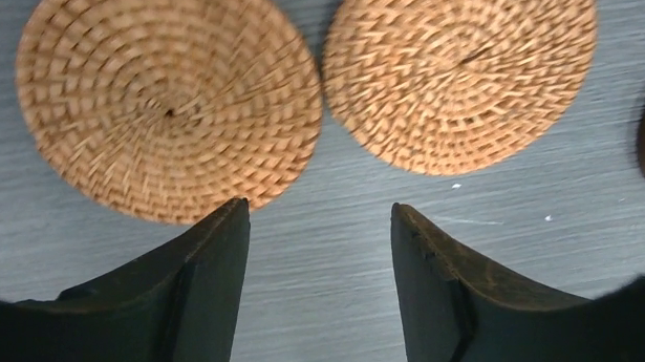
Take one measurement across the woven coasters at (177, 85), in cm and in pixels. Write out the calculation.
Actual span ≈ 10.6 cm
Endpoints: (24, 120), (311, 55)
Apparent span = √((311 - 24)² + (120 - 55)²) = 294 px
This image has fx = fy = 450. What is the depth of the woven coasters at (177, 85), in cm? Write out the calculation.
Distance from the camera = focal length × actual span / apparent span = 450 × 10.6 / 294 = 16.2 cm
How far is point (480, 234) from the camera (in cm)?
22.4
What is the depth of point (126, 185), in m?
0.181
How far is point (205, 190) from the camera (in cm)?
18.6
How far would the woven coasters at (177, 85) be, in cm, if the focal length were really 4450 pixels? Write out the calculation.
Distance from the camera = focal length × actual span / apparent span = 4450 × 10.6 / 294 = 160.4 cm
